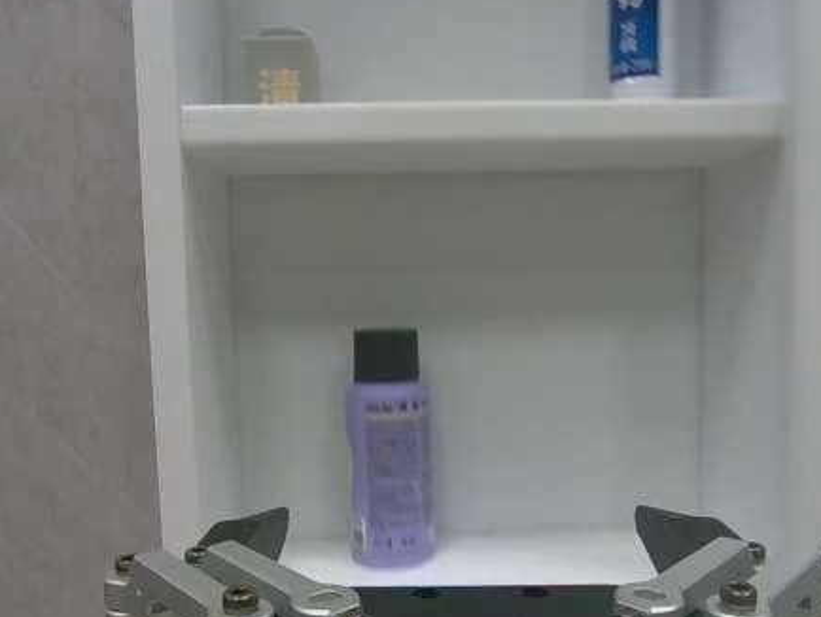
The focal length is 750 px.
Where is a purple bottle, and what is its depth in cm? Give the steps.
Location: (386, 402)
Edges: (385, 329), (392, 565)
Size in the image = √((392 − 385)² + (565 − 329)²) = 236 px
Actual size ≈ 11.5 cm
Distance = focal length × actual size / size in the image = 750 × 11.5 / 236 = 36.5 cm
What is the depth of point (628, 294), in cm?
40.2
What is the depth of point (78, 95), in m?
0.349
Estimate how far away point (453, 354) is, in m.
0.398
